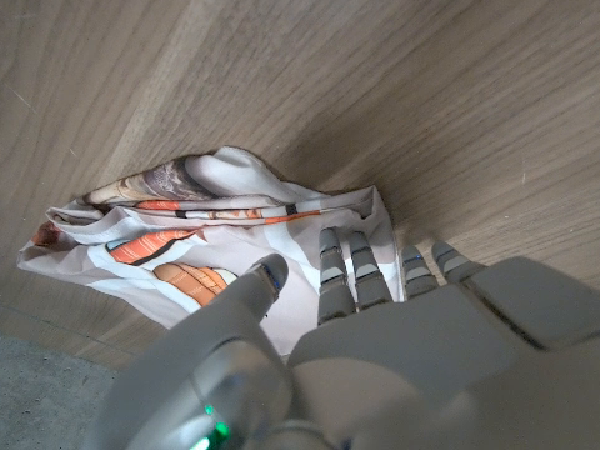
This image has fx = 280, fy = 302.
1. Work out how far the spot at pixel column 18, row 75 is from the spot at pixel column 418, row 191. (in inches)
~9.9 in.
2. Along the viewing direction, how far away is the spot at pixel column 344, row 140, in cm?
~16.8 cm.
